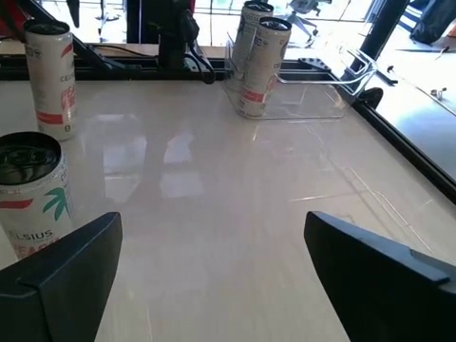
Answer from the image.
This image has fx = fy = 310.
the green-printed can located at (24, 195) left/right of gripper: Left
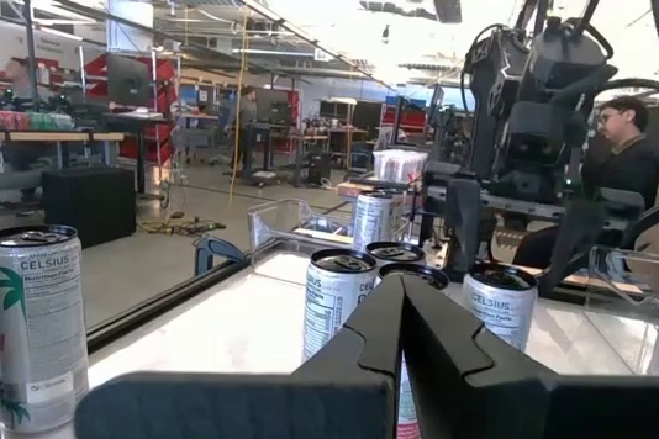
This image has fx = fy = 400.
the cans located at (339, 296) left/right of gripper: Left
